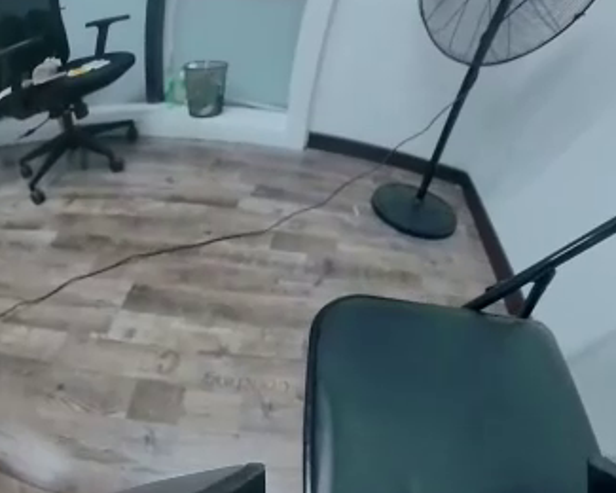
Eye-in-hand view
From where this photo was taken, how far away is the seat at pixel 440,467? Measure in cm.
Around 19.7 centimeters.
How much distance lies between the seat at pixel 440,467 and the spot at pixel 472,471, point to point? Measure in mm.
Around 37 millimeters.
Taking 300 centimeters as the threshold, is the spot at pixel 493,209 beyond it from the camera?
No.
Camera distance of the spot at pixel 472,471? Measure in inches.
Around 7.4 inches.
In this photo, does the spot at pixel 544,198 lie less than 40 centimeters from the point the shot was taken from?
No.
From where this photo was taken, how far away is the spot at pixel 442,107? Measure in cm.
Around 138.1 centimeters.
